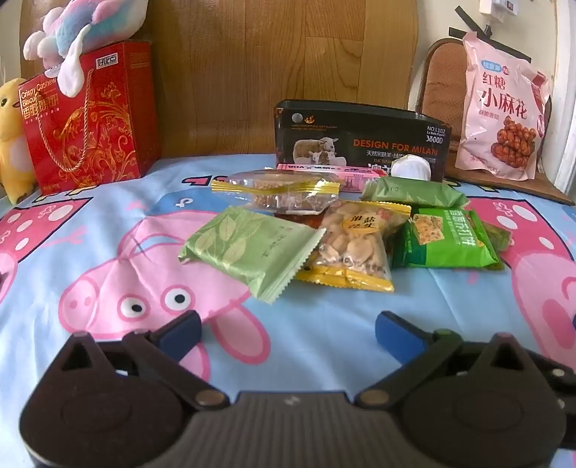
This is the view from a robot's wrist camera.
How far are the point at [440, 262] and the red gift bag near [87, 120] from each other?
Best guess: 0.423 m.
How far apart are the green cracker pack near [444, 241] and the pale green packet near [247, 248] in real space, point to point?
It's about 0.132 m.
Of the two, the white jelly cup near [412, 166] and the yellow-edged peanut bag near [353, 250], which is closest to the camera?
The yellow-edged peanut bag, by the look of it.
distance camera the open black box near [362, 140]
That's 0.275 m.
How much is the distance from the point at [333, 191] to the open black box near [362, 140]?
I'd say 0.126 m.
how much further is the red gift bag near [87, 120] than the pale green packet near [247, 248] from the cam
0.109 m behind.
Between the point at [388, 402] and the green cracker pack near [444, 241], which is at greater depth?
The green cracker pack near [444, 241] is further away.
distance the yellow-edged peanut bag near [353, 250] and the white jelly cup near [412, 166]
Roughly 0.156 m.
